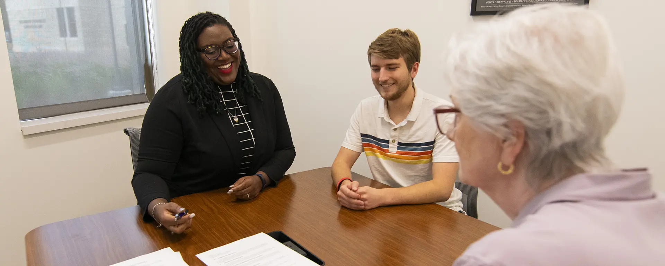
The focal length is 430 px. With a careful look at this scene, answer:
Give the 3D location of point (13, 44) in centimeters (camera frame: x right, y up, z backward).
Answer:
(-188, 52, -253)

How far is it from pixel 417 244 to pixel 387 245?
0.30ft

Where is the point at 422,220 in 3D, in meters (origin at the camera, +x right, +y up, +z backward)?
(0.31, -0.30, -1.47)

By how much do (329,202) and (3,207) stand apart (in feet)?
6.44

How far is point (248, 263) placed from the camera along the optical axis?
3.95ft

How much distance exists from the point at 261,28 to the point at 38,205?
6.30 ft

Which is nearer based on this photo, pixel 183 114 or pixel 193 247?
pixel 193 247

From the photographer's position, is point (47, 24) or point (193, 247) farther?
point (47, 24)

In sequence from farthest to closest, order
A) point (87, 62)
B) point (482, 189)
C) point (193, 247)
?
1. point (87, 62)
2. point (193, 247)
3. point (482, 189)

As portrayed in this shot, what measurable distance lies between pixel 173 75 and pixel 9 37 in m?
1.03

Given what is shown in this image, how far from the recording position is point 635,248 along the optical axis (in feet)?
2.00

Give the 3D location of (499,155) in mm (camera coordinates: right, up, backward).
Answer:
(311, -42, -803)

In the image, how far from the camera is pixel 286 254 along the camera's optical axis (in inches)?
49.3

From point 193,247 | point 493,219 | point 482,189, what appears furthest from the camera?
point 493,219

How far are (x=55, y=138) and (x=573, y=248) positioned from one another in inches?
112

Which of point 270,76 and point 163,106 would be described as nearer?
point 163,106

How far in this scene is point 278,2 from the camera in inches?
128

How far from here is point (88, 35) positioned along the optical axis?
291 cm

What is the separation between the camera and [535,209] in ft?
2.44

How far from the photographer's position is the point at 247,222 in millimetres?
1479

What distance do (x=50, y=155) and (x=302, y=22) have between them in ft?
6.03

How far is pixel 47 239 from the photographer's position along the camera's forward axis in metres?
1.35

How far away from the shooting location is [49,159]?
8.48 ft
